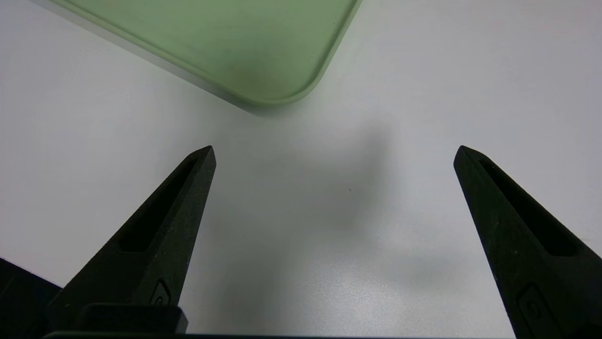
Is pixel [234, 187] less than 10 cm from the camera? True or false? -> false
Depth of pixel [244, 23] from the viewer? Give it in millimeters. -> I'd say 205 mm.
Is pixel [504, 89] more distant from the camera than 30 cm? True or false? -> false
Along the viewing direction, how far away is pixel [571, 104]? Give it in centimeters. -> It's roughly 21.7 cm from the lens.
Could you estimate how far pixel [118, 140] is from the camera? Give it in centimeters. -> Depth: 19.1 cm.
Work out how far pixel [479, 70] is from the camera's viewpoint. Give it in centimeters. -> I'd say 21.5 cm.
